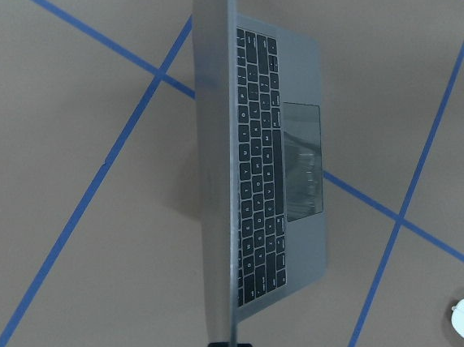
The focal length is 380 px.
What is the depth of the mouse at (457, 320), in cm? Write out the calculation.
Physical size ≈ 4.1 cm
Edge pixels: (457, 302), (457, 332)
Apparent size = 332 - 302 = 30 px
Depth = focal length · physical size / apparent size = 380 · 4.1 / 30 = 51.9 cm
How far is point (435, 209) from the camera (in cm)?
56.2
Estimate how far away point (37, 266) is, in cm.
42.2
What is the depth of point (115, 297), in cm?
43.9
